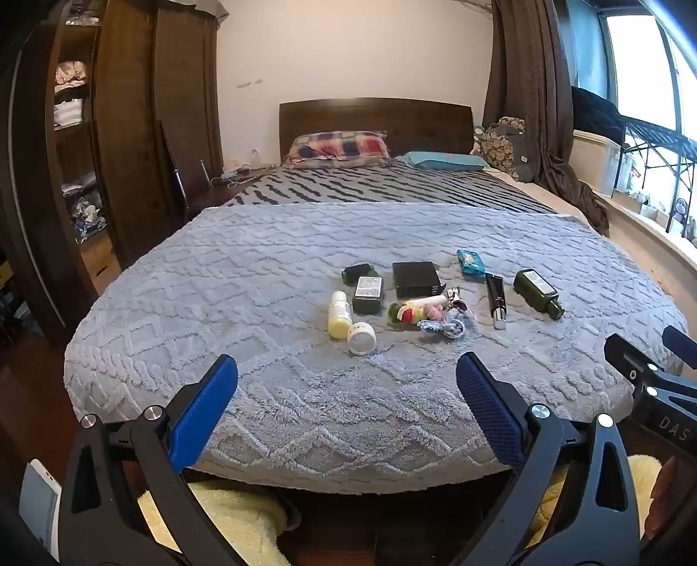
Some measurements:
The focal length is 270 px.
measured depth of the black tube located at (497, 299) = 35.7 centimetres
the black tube located at (497, 299) ↔ the dark green bottle located at (537, 293) distance = 7.6 centimetres
distance the black box located at (416, 279) to the white-and-yellow bottle located at (339, 315) = 15.0 centimetres
less depth (the white jar located at (362, 338) vs the black box located at (416, 279)) = the white jar
direct distance the blue wipes pack located at (471, 262)–the surface at (528, 364) = 23.3 centimetres
the dark green bottle located at (537, 293) vs the blue wipes pack located at (471, 262) farther = the blue wipes pack
